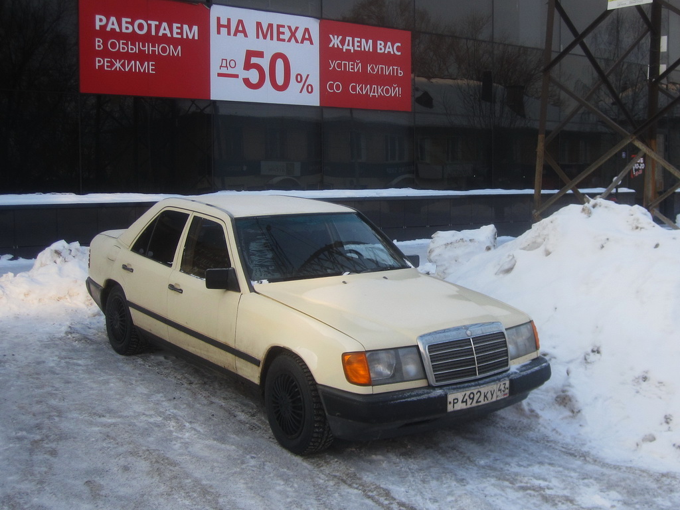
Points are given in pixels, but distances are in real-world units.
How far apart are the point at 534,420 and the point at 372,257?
168cm

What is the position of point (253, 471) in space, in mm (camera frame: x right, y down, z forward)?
(-502, 1255, 4094)

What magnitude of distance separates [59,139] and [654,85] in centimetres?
1019

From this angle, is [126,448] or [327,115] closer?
[126,448]

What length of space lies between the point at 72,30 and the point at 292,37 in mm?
4067

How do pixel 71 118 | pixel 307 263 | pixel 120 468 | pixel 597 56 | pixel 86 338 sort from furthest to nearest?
pixel 597 56 → pixel 71 118 → pixel 86 338 → pixel 307 263 → pixel 120 468

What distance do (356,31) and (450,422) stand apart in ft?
38.7

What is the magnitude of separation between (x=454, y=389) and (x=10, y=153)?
979 centimetres

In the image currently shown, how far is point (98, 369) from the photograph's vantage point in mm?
6078

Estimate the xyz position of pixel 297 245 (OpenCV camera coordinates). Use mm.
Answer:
(-313, -71, 5246)

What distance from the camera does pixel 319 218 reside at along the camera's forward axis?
555 centimetres

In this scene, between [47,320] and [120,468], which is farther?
[47,320]

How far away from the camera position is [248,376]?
15.3ft

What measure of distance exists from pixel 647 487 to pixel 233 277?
2.85 metres

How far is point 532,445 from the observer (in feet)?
15.0

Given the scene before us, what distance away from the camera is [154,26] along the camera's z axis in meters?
12.3

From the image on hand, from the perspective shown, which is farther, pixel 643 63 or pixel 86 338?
pixel 643 63

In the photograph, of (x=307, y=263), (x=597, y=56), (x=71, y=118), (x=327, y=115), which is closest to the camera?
(x=307, y=263)

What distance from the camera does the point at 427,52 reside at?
15453 millimetres

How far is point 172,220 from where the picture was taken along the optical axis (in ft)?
19.6

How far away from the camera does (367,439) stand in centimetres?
401

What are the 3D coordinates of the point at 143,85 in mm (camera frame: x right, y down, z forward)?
(-3403, -2933, 12227)

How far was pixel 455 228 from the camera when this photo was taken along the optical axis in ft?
51.9
